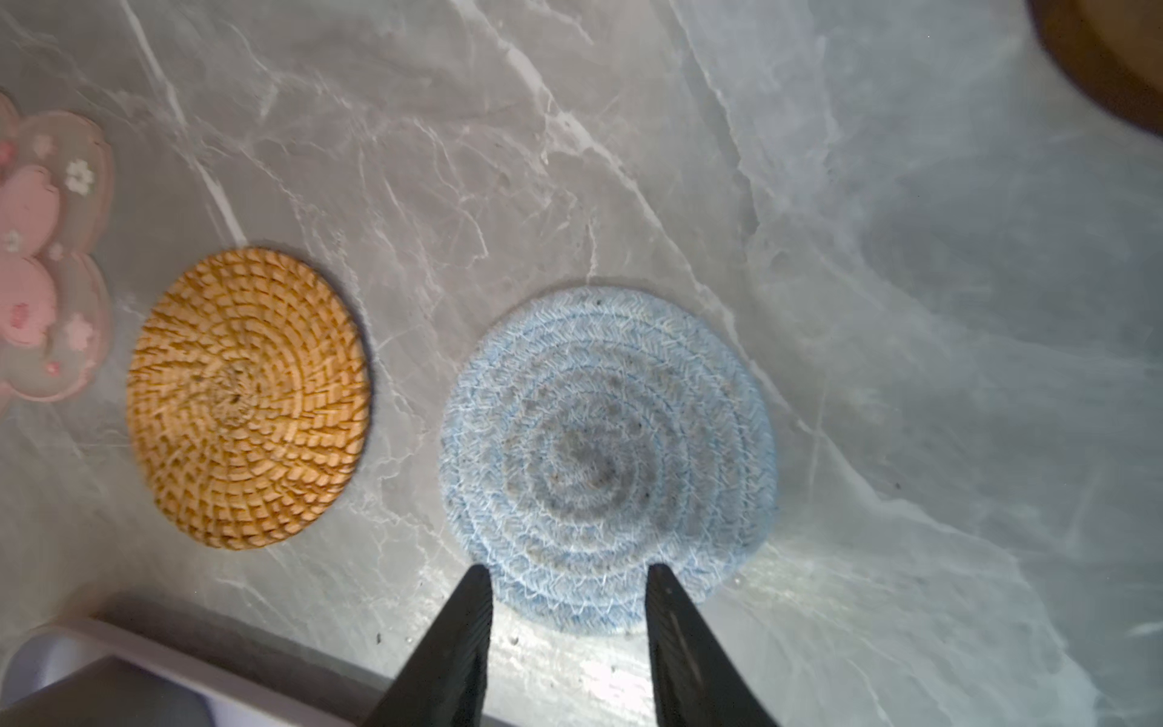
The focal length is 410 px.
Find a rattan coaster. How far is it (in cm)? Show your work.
Pixel: (248, 377)
Edges: (226, 252), (268, 544)
Size in pixels = sqrt((268 - 226)^2 + (544 - 252)^2) = 295 px
Actual size: about 10.7 cm
Depth = focal length * actual size / size in pixels = 410 * 10.7 / 295 = 14.9 cm
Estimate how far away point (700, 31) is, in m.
0.14
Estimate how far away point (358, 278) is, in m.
0.16
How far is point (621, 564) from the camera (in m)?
0.14
